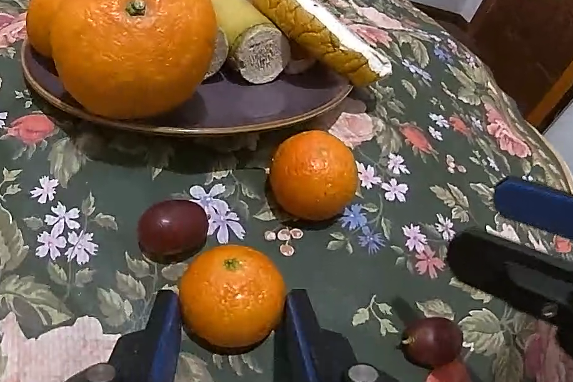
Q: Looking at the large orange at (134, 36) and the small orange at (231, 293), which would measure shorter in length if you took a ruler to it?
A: small orange
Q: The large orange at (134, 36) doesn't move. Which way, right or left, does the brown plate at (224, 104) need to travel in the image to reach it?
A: left
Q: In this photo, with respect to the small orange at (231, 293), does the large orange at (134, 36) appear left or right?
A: left
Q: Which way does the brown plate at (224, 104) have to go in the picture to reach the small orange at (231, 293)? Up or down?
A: down
